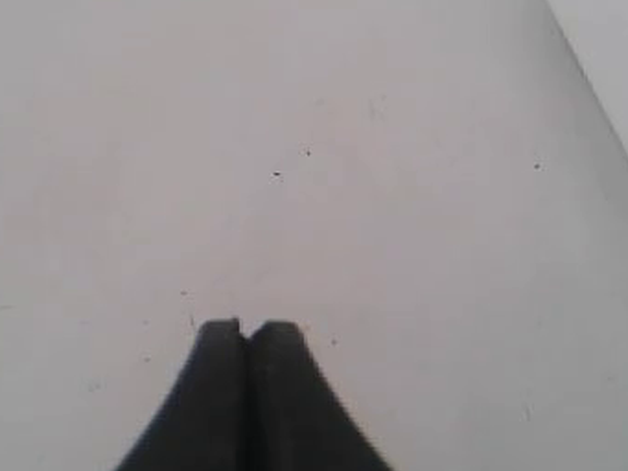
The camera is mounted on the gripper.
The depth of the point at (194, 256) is 0.32 m.
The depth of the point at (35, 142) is 0.36 m.
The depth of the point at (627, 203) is 0.32 m.
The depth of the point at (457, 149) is 0.34 m.
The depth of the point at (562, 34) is 0.39 m.
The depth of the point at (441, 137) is 0.35 m.
